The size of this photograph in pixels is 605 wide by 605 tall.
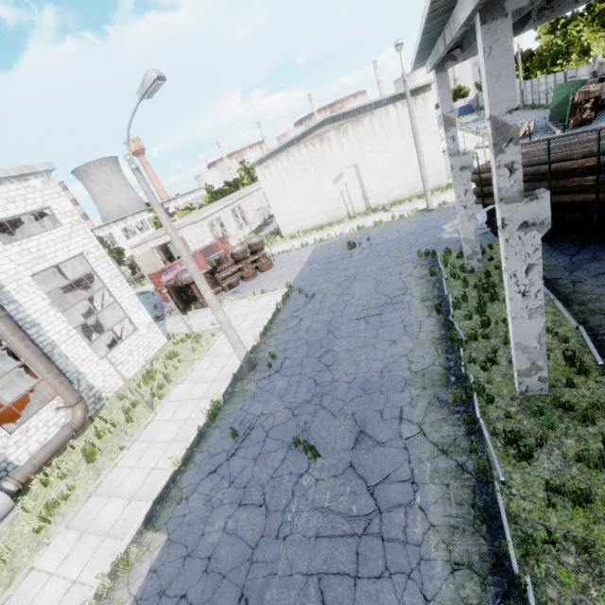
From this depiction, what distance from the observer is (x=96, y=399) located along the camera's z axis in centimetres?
1535

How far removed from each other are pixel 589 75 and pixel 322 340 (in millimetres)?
45021

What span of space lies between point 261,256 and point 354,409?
58.5ft

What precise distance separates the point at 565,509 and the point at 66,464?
15.3 meters

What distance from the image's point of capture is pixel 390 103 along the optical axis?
2430cm

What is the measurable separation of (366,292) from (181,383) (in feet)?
32.9

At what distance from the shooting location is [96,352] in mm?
18141

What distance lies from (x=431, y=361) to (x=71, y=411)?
16.0 m

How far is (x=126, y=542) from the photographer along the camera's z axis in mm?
8000

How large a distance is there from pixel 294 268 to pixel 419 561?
747 inches

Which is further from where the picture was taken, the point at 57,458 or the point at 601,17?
the point at 601,17

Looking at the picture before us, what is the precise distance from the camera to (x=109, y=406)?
1489 centimetres

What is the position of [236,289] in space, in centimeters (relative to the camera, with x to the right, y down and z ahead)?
(-516, -100, 2378)

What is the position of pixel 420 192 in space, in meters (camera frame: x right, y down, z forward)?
(10.52, -9.85, 27.05)

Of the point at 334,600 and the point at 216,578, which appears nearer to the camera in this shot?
the point at 334,600

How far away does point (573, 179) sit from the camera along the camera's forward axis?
1077 centimetres

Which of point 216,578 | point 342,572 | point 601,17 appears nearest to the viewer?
point 342,572

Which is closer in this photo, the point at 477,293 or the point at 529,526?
the point at 529,526

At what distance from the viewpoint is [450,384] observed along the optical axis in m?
8.58

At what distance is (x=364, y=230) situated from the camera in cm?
2464

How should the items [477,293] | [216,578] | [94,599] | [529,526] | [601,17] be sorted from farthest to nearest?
[601,17] > [477,293] > [94,599] > [216,578] > [529,526]

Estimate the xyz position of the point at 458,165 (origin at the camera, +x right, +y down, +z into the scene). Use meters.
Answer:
(5.84, -5.10, 11.30)

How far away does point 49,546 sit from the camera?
887cm
